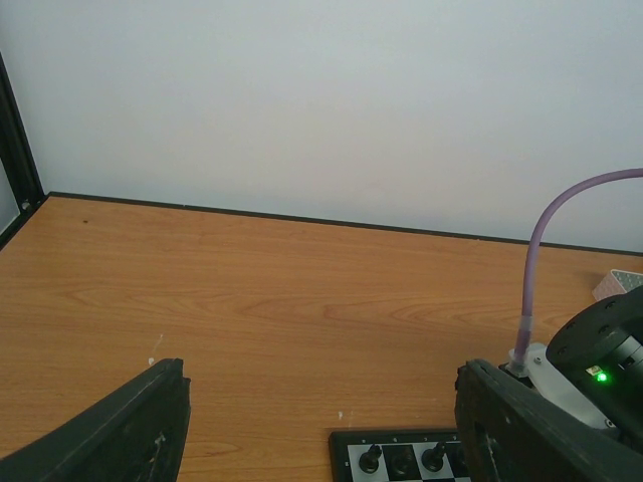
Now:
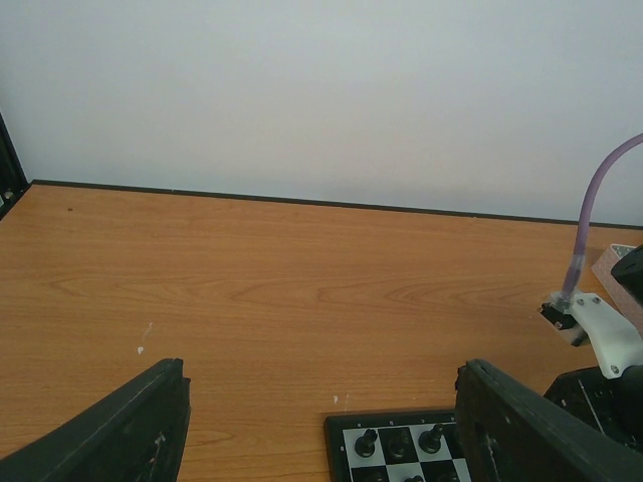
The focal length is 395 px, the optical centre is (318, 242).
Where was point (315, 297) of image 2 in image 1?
[322, 314]
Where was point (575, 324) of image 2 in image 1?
moved
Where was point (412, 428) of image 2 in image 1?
[415, 445]
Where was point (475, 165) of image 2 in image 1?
[479, 189]
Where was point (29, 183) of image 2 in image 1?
[46, 194]
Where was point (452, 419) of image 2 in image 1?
[454, 437]
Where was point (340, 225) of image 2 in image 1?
[346, 244]
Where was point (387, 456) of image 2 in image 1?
[390, 472]
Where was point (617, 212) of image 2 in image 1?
[617, 238]
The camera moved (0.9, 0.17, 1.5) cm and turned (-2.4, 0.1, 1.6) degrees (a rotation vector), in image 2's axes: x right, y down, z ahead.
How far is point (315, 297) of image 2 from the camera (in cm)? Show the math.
In image 1: (322, 314)
Lens distortion: small
With the camera's turn undone = (322, 314) rotated by (2.4, -0.1, -1.6) degrees = (323, 297)
Disparity in x = 323 - 315 = 8 px, too small to triangulate
Depth by eye ~ 49.6 cm
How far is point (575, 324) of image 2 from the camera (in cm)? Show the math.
In image 1: it moved, so can't triangulate
Depth by eye ~ 30.3 cm
